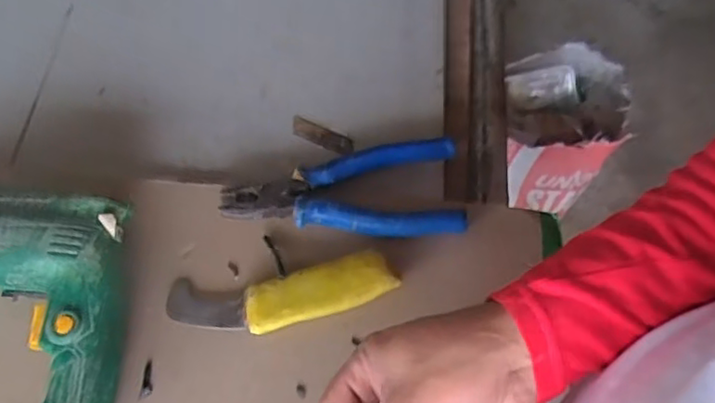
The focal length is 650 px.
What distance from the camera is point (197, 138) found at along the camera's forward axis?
55.2cm

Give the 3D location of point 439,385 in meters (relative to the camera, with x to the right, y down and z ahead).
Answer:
(0.039, 0.088, 0.308)

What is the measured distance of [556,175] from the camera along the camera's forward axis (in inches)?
43.96

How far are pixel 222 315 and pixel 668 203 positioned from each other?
0.301 meters

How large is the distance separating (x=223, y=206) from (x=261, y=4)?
219mm

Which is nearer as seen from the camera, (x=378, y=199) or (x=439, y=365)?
(x=439, y=365)

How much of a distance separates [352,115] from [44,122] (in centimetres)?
26.9

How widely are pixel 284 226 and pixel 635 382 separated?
27.8 centimetres

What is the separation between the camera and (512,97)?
118.1cm

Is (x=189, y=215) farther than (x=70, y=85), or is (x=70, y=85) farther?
(x=70, y=85)

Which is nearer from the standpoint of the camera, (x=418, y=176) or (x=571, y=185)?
(x=418, y=176)

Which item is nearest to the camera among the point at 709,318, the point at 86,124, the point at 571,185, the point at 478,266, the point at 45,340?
the point at 709,318

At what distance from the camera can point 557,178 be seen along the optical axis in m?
1.126

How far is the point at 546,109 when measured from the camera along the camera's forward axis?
3.891 feet

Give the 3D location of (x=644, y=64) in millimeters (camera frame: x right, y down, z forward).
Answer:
(744, -355, 1679)

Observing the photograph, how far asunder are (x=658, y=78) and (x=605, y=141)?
773 millimetres

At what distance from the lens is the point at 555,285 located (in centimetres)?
31.5

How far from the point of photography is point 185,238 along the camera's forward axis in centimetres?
50.1

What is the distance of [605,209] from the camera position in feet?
4.968

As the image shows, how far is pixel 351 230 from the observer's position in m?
0.487

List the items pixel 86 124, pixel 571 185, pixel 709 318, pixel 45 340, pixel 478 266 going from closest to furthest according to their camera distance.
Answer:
pixel 709 318 < pixel 45 340 < pixel 478 266 < pixel 86 124 < pixel 571 185

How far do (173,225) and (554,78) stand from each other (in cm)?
86.8

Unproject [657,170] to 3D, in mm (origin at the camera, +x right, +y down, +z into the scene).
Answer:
(681, -71, 1471)
